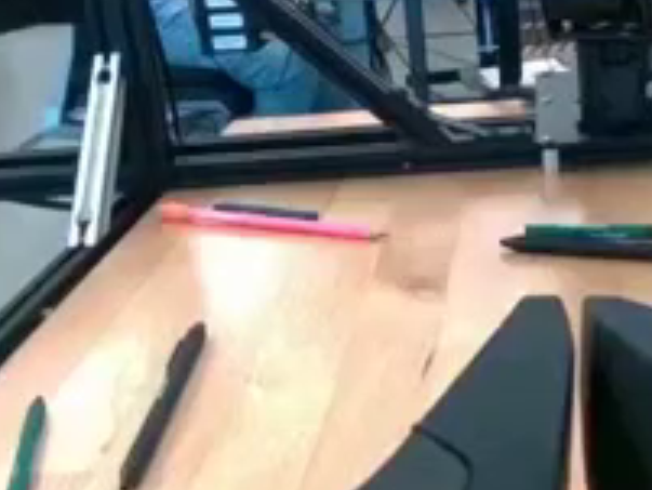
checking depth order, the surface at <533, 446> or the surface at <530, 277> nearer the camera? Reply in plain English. The surface at <533, 446>, it seems.
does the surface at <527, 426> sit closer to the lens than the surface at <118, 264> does Yes.
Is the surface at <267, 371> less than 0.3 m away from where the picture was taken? No.
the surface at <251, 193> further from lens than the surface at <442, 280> Yes.
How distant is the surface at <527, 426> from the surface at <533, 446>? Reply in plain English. They're about 0.003 m apart.
